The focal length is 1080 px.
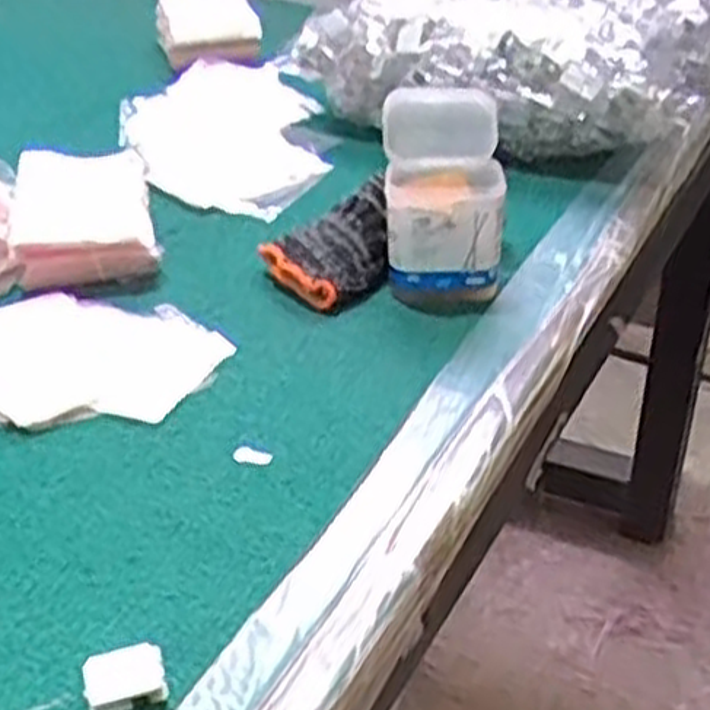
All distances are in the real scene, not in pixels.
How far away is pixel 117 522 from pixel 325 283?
199 mm

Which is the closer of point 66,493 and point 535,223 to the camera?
point 66,493

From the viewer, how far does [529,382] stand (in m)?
0.556

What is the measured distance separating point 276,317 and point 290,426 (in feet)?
0.364

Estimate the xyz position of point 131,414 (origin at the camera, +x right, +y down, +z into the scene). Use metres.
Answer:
(-0.108, 0.029, 0.530)

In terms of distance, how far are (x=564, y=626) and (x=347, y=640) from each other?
83.2 centimetres

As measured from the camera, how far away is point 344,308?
24.48 inches

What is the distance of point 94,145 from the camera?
2.813 feet

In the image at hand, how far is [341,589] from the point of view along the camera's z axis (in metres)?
0.433

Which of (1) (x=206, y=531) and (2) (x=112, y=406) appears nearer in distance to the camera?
(1) (x=206, y=531)

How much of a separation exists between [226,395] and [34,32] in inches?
26.15

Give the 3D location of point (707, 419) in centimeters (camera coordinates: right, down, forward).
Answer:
(49.8, 9.0, 149.2)

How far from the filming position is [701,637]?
1.169 meters

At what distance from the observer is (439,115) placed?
0.641 metres

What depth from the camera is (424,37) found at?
791 mm

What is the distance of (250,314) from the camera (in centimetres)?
62.0

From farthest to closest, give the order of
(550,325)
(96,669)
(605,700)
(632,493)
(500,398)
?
(632,493) → (605,700) → (550,325) → (500,398) → (96,669)

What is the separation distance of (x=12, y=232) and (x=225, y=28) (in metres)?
0.390

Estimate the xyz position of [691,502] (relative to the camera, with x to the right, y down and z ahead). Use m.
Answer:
(0.438, 0.191, 1.369)

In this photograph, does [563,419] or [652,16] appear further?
[652,16]

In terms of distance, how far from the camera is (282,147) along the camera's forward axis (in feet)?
2.701

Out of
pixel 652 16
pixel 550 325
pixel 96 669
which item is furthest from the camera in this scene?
pixel 652 16

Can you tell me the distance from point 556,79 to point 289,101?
236 millimetres
